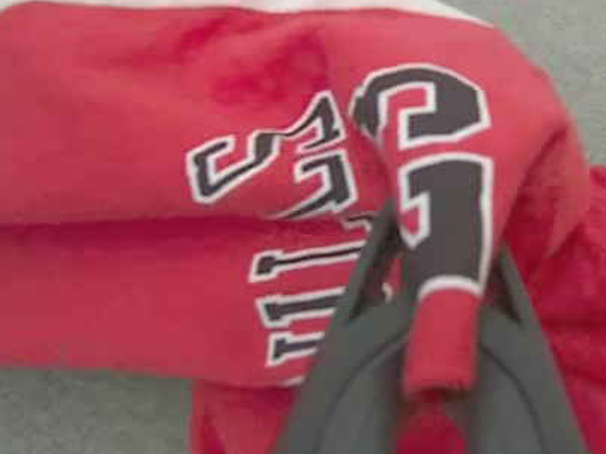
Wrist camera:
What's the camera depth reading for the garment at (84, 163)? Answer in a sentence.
From the viewpoint of this photo, the garment at (84, 163) is 14.8 cm away.
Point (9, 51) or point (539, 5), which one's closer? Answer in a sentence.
Of point (539, 5) and point (9, 51), the camera is closer to point (9, 51).
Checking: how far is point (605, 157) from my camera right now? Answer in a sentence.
The depth of point (605, 157) is 20.9 cm.
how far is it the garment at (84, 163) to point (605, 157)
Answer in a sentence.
A straight line from the garment at (84, 163) to point (605, 157) would be 14.5 cm long.
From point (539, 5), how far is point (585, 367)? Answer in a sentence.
The vector from point (539, 5) to point (585, 367) has a length of 19.3 cm.
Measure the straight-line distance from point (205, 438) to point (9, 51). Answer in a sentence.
Point (9, 51) lies at a distance from point (205, 438) of about 9.0 cm.
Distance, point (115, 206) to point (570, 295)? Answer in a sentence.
The distance from point (115, 206) to point (570, 295) is 9.0 cm.
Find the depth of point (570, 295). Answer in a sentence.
The range from the camera to point (570, 295) is 14.3 cm.
